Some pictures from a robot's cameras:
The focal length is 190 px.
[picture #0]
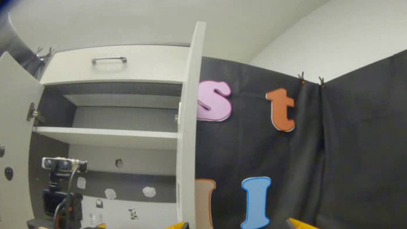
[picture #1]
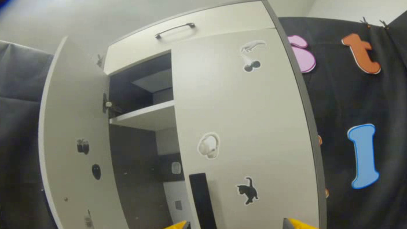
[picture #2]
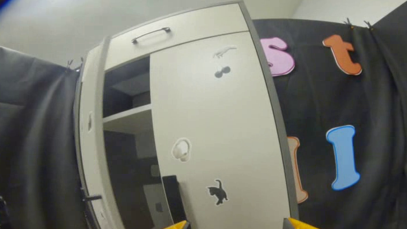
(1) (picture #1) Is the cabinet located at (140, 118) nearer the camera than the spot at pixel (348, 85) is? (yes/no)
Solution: Yes
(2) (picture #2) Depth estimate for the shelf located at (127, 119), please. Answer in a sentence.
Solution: The z-distance from the camera to the shelf located at (127, 119) is 0.529 metres.
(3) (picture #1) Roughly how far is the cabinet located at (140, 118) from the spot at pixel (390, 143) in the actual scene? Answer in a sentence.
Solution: The cabinet located at (140, 118) and the spot at pixel (390, 143) sit about 1.074 metres from each other.
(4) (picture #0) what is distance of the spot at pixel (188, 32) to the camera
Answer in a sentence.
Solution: The image puts the spot at pixel (188, 32) at a depth of 1.982 metres.
